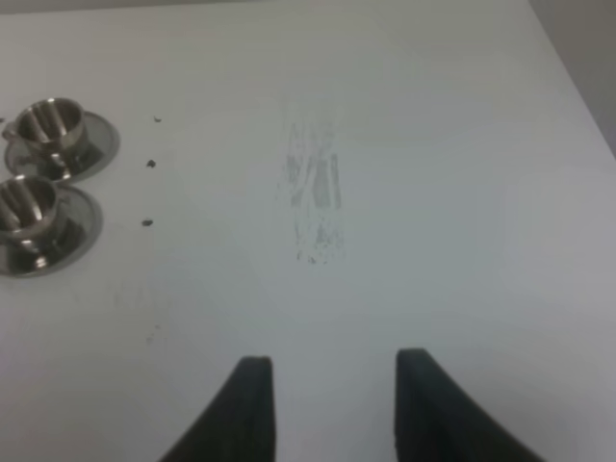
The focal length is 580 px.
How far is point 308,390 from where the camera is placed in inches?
15.07

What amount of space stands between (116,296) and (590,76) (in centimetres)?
48.8

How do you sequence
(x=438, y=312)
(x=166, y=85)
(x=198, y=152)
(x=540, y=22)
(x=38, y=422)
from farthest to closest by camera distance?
(x=540, y=22) → (x=166, y=85) → (x=198, y=152) → (x=438, y=312) → (x=38, y=422)

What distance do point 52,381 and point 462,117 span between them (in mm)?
412

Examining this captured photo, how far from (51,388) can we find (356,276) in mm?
224

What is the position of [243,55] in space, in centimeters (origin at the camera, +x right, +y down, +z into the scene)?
(-6.6, -19.2, 62.1)

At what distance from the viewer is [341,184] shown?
500 mm

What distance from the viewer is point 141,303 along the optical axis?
427 mm

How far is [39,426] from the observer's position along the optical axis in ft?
1.22

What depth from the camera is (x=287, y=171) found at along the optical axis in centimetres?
51.1

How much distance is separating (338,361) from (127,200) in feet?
0.75

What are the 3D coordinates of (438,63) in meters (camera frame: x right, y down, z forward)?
(0.138, -0.179, 0.607)

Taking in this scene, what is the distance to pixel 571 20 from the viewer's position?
616 mm

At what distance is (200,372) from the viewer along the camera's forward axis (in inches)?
15.42

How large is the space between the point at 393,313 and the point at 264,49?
34.8 centimetres

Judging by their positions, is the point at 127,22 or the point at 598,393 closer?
the point at 598,393

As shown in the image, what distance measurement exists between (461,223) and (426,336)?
0.11 meters

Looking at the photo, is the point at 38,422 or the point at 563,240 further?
the point at 563,240

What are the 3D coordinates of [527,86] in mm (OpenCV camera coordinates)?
(220, -148, 580)

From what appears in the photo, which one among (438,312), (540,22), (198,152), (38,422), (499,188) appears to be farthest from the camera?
(540,22)

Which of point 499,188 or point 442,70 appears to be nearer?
point 499,188

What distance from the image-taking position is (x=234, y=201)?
1.604ft

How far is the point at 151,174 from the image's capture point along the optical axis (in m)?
0.51
